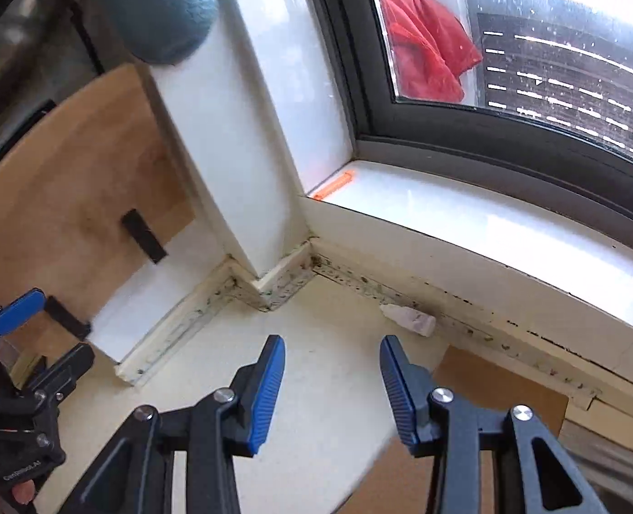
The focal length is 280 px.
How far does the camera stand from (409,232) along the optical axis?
261mm

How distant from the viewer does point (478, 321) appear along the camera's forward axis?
24.4cm

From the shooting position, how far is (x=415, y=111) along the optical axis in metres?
0.338

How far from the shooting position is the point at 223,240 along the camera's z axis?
0.394 metres

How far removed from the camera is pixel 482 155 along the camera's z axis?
28.8 centimetres

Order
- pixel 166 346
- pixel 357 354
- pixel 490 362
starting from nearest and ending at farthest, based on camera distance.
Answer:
pixel 490 362
pixel 357 354
pixel 166 346

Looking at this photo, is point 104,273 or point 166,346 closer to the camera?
point 104,273

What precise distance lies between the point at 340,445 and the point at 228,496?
0.235 m

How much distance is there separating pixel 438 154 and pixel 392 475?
1.181 feet

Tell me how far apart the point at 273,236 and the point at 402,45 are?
0.521 metres

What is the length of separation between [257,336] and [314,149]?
0.848ft

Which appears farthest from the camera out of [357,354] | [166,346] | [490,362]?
[166,346]

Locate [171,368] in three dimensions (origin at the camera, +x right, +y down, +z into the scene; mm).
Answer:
(-218, 162, 349)

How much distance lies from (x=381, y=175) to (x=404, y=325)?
0.182 m

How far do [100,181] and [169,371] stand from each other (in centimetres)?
28.0

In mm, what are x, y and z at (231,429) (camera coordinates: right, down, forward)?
(-24, 48, 65)

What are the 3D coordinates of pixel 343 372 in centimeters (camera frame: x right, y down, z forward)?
(2.9, 12.7, 28.7)

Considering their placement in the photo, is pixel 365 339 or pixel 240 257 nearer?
pixel 365 339

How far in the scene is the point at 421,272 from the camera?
281 mm

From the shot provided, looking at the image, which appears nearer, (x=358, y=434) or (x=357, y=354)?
(x=358, y=434)

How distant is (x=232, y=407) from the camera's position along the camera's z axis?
7.2cm

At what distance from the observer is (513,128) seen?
25.2 centimetres

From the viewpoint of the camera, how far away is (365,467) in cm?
20.6
